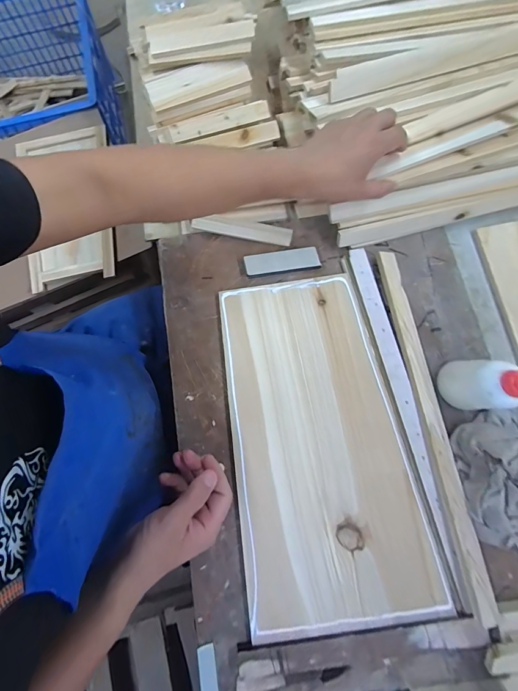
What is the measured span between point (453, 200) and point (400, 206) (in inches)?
3.13

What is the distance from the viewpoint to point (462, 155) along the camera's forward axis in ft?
1.536

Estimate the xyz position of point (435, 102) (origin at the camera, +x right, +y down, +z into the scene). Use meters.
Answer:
(0.240, -0.341, 0.459)

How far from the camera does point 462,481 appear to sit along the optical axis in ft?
1.635

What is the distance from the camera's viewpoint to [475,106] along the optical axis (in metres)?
0.461

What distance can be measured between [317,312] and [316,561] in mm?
312

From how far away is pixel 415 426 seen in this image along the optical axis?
496mm

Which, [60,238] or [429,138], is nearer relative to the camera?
[60,238]

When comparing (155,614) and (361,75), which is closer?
(361,75)

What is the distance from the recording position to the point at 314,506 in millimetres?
482

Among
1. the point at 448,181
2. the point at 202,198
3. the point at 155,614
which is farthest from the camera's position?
the point at 155,614

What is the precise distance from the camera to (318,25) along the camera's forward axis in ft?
1.596

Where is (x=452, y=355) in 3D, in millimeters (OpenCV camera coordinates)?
(266, 3, 532)

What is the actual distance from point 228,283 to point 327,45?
0.410m

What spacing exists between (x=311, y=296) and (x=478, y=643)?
0.429 m

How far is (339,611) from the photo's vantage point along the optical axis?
1.548ft

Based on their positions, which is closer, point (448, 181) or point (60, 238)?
point (60, 238)

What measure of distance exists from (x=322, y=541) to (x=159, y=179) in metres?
0.466

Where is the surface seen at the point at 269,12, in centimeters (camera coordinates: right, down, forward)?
(2.1, -65.8, 58.3)

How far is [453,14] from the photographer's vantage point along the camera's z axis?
0.502 m

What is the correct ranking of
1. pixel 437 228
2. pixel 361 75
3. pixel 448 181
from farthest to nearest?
1. pixel 437 228
2. pixel 448 181
3. pixel 361 75

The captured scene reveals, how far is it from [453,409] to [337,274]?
9.44 inches

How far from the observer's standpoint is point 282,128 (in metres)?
0.522
